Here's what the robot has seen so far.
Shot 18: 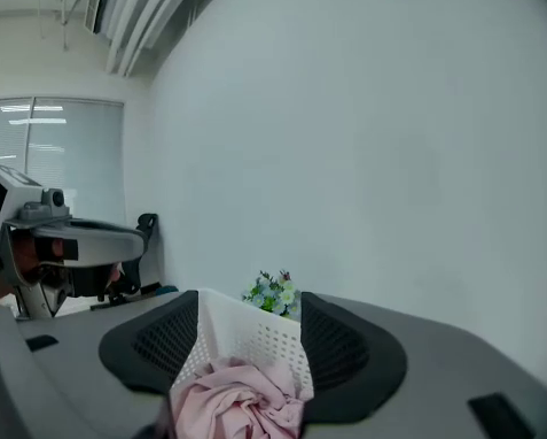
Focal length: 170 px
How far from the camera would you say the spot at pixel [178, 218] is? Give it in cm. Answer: 117.4 centimeters
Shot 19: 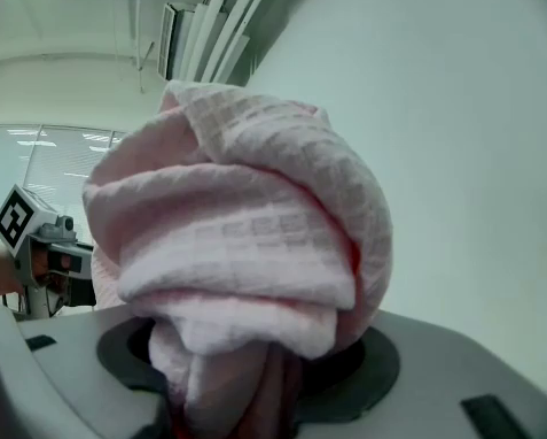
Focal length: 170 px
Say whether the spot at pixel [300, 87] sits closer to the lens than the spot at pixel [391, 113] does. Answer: no
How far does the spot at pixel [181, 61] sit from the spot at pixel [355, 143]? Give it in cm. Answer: 191.0 centimeters
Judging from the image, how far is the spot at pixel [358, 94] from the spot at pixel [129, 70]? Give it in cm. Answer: 297.9 centimeters
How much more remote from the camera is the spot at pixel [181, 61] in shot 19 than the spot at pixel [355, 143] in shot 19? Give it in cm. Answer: 68.2 centimeters
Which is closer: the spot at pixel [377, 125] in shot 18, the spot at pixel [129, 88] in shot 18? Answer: the spot at pixel [377, 125] in shot 18
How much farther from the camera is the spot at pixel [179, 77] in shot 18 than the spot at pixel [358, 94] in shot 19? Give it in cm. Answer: 46.6 centimeters
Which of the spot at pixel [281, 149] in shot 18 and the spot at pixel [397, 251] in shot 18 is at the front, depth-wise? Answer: the spot at pixel [397, 251] in shot 18
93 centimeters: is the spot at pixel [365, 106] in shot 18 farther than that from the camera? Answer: no
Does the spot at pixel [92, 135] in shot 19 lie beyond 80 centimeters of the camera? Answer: yes
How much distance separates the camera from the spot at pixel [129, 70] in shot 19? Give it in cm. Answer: 141.3 centimeters
